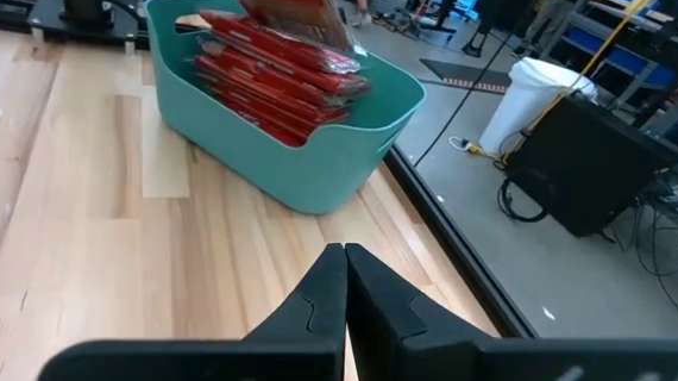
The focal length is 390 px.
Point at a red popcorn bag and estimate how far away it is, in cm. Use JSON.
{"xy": [233, 24], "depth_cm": 39.7}
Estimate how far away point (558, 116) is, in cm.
198.0
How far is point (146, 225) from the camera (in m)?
0.324
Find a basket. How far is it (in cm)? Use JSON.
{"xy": [312, 175], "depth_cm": 34.8}
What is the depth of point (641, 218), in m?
2.327
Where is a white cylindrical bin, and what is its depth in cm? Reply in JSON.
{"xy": [540, 77], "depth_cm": 209.5}
